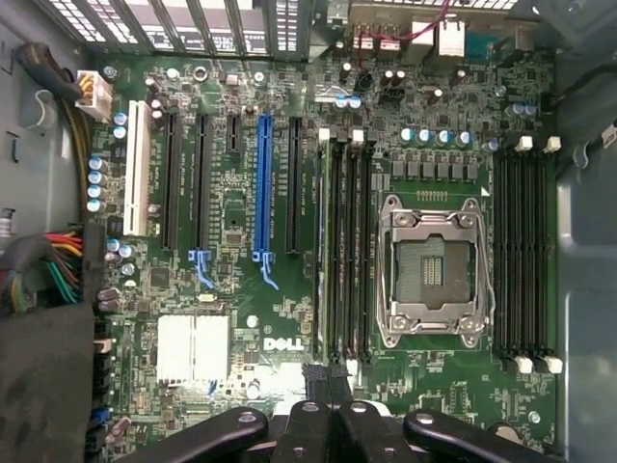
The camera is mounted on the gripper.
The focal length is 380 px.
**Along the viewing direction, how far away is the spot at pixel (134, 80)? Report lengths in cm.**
Roughly 25.6 cm

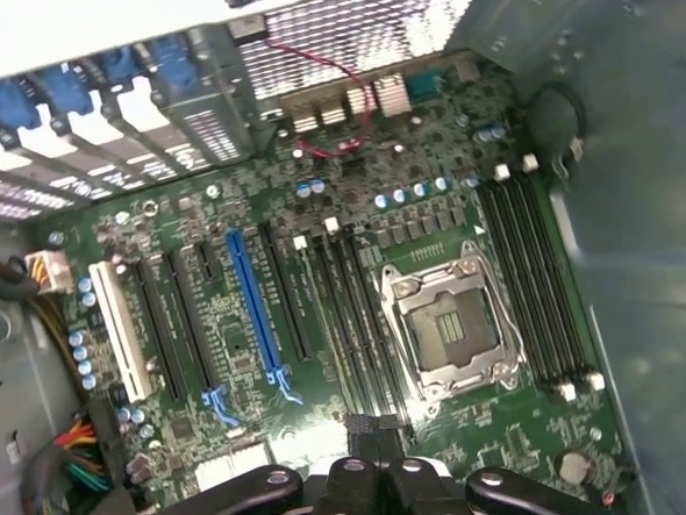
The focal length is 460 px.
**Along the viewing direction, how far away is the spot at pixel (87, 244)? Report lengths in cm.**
Roughly 28.9 cm

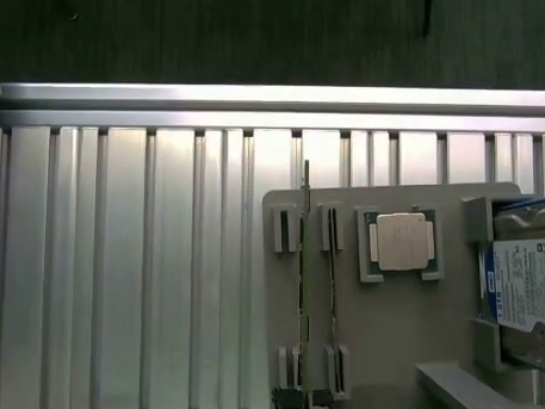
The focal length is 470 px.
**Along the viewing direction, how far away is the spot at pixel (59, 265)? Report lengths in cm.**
Roughly 37.8 cm

